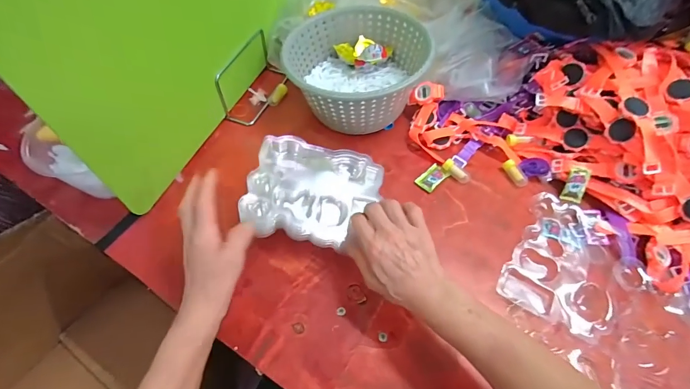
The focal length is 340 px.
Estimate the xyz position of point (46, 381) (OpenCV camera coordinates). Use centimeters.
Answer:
(-64.3, 40.2, 71.9)

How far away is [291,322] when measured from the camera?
1.364 feet

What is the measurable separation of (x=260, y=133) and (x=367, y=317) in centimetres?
34.9

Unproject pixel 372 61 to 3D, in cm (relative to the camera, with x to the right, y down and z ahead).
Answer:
(4.6, -23.0, 58.5)

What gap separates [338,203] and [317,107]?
0.174m

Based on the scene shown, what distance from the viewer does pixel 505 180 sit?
54.3 cm

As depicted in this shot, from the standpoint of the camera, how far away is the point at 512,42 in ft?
1.932

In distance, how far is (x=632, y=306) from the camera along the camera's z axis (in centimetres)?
43.9

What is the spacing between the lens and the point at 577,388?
282 mm

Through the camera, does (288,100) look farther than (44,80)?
Yes

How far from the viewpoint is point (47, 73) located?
310 millimetres

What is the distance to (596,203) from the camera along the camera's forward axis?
0.517m

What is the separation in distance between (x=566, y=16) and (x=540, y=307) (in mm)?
409

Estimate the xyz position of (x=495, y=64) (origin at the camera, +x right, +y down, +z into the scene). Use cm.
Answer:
(24.9, -21.5, 56.1)

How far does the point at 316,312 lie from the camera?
16.66 inches

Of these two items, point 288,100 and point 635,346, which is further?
point 288,100

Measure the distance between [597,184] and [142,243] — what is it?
0.665m

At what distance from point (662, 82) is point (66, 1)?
74.2cm

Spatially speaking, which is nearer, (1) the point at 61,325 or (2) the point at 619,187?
(2) the point at 619,187

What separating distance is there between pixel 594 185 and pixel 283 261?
18.90 inches

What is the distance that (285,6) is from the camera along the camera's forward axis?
589 millimetres

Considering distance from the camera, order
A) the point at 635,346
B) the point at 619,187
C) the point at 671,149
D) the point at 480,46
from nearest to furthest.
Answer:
the point at 635,346
the point at 671,149
the point at 619,187
the point at 480,46

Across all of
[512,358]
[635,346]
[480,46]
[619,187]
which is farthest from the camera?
[480,46]
